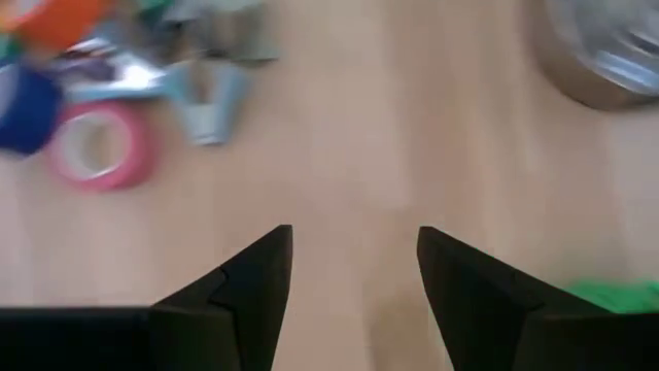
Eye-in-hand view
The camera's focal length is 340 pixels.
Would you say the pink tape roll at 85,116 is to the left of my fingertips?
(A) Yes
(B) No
A
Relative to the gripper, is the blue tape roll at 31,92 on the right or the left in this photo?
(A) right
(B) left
B
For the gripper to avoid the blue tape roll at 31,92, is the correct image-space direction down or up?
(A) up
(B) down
B
